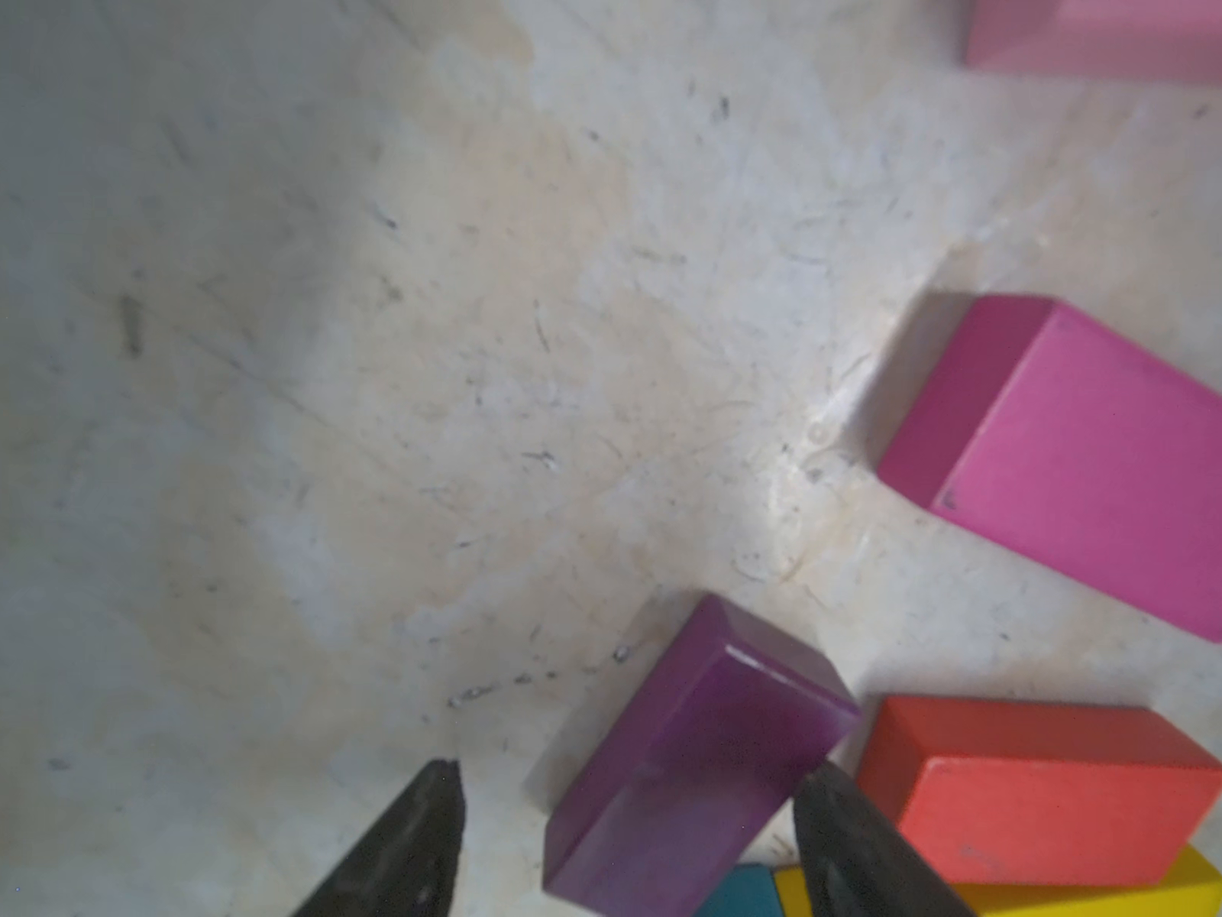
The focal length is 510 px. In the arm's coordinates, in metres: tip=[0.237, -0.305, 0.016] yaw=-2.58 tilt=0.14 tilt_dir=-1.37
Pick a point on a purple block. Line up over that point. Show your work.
Purple block: pixel (696, 763)
Where the gripper would land: (610, 770)
Gap right in the image ≈ 0.013 m
Gap up in the image ≈ 0.013 m
Image right, in the arm's axes = (cos(yaw), sin(yaw)) = (cos(-2.58), sin(-2.58)) = (-0.846, -0.533)
Image up, in the arm's axes = (-sin(yaw), cos(yaw)) = (0.533, -0.846)
Move = gap right × image right + gap up × image up = 0.013 × (-0.846, -0.533) + 0.013 × (0.533, -0.846) = (-0.004, -0.018) m
Target = tip + move = (0.237, -0.305) + (-0.004, -0.018) = (0.233, -0.323) m
Length of the move = √((-0.004)² + (-0.018)²) = 0.018 m
Lined up to begin with (within 0.02 m)? 0.018 < 0.02, so yes
